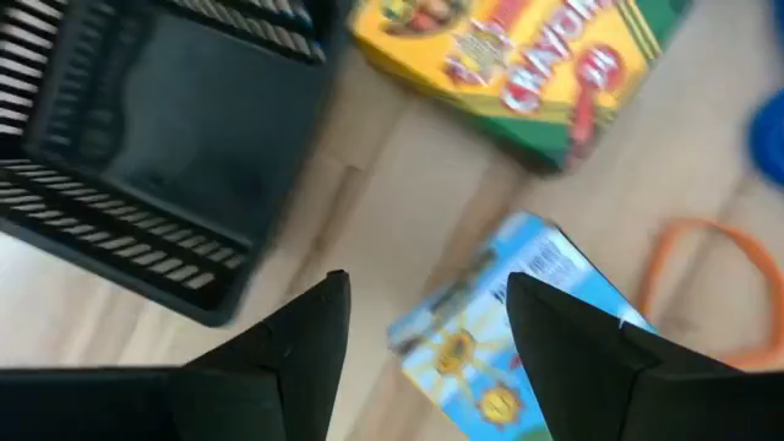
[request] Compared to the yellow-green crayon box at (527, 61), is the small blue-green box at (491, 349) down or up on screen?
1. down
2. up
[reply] 1. down
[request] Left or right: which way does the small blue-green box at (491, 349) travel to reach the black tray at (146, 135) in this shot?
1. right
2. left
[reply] 2. left
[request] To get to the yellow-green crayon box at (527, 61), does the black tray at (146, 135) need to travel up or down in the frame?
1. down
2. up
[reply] 2. up
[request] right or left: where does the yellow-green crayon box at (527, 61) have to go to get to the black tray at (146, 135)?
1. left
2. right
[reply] 1. left
